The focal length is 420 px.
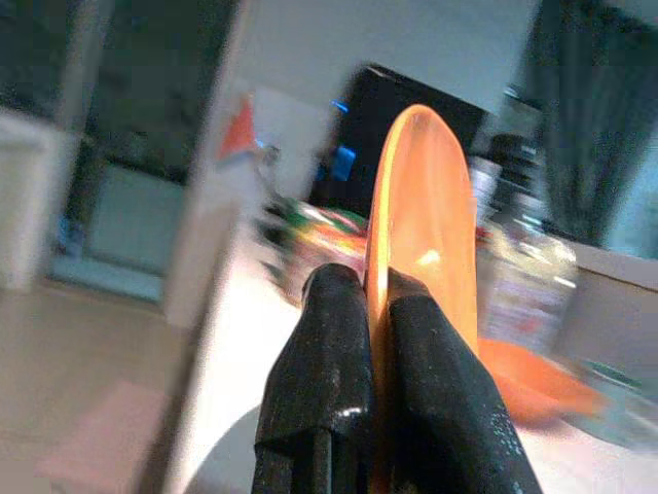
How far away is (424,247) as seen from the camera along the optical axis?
201 millimetres

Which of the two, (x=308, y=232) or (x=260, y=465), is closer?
(x=260, y=465)

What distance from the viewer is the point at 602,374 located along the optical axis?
537 mm

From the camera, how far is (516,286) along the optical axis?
24.96 inches

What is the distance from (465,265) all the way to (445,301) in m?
0.024

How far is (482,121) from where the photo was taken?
85.4cm

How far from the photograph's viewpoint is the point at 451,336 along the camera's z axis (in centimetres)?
6.9

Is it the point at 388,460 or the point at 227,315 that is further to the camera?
the point at 227,315

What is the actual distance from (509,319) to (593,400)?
0.531ft

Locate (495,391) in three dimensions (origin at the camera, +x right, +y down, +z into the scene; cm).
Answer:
(2.5, 2.2, 6.3)

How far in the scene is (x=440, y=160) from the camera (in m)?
0.202

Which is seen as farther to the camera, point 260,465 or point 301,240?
point 301,240

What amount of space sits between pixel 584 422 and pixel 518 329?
0.156 m

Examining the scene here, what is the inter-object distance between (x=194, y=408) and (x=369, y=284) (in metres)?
0.300

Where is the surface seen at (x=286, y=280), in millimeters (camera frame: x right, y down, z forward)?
(-75, 56, 679)

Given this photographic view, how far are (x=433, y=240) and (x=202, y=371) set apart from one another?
274 millimetres

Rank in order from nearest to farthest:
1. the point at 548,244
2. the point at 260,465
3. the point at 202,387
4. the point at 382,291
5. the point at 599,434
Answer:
the point at 260,465 < the point at 382,291 < the point at 202,387 < the point at 599,434 < the point at 548,244

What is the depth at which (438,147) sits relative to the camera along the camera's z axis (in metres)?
0.197

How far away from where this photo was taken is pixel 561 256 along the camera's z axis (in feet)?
2.240

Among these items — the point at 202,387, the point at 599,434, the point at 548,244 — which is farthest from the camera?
the point at 548,244

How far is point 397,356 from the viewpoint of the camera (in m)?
0.067

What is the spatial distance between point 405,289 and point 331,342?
0.077 ft

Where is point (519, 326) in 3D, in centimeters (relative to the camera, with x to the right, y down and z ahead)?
(29.0, 12.5, 64.7)
